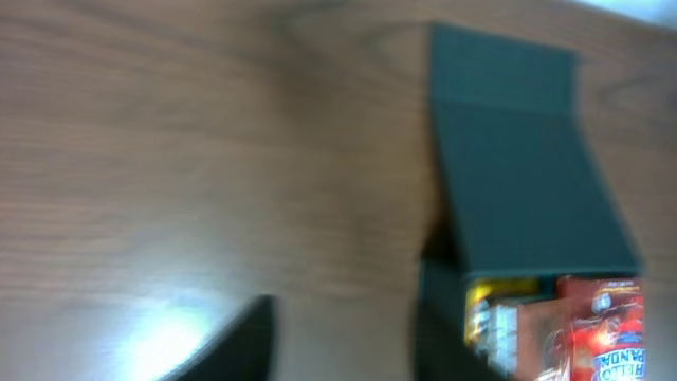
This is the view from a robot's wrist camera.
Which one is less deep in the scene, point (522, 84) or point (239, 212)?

point (239, 212)

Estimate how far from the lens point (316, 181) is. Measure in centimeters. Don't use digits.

thirty-two centimetres

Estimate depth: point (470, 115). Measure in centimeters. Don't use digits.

thirty-five centimetres

